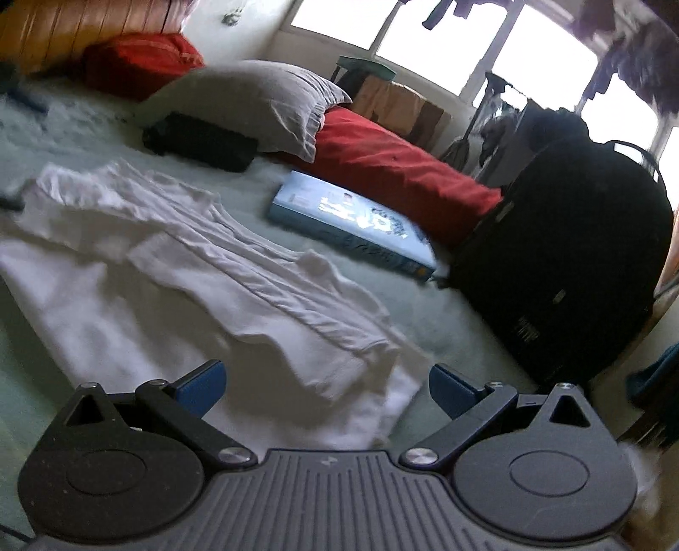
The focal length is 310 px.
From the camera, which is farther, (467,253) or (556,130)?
(556,130)

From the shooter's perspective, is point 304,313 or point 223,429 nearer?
point 223,429

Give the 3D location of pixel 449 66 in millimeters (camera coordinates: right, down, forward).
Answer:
(893, -1662, 1775)

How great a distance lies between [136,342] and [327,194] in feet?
1.33

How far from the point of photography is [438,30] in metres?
1.65

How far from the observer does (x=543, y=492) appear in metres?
0.04

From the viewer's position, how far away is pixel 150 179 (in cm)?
35.3

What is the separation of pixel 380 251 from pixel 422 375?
21.9 cm

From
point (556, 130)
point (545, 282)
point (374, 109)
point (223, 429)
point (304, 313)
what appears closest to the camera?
point (223, 429)

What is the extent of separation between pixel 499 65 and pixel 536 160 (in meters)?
2.08

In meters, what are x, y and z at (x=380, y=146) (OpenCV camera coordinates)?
(0.134, -0.377, 0.755)

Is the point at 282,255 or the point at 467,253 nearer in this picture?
the point at 282,255

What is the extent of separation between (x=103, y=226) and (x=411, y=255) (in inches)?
15.63

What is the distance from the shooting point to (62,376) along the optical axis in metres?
0.14

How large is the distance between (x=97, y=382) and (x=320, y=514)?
17.5 centimetres

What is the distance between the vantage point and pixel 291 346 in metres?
0.22

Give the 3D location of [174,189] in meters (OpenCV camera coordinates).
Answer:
(-0.200, -0.132, 0.361)

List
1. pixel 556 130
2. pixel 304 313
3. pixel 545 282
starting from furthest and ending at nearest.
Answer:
pixel 556 130
pixel 545 282
pixel 304 313

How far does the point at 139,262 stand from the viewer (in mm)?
226

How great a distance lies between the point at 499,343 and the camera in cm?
42.6

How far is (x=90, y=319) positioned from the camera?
17.4cm

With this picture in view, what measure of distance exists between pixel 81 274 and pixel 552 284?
56.9 centimetres

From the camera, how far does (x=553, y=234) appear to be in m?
0.40
